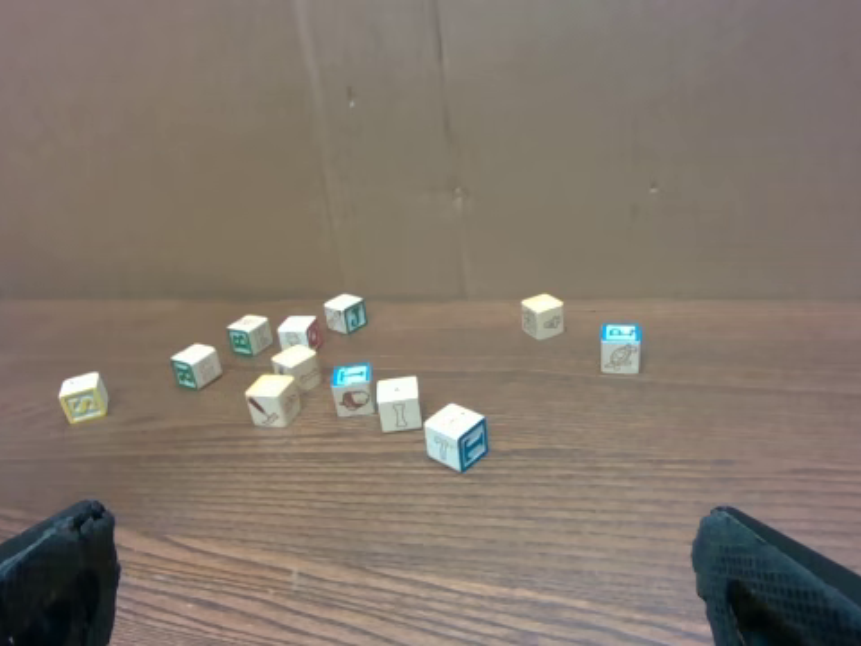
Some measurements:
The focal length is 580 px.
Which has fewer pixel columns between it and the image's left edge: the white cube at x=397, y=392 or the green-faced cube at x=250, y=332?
the green-faced cube
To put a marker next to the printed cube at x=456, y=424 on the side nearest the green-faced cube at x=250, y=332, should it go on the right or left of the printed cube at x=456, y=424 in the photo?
left
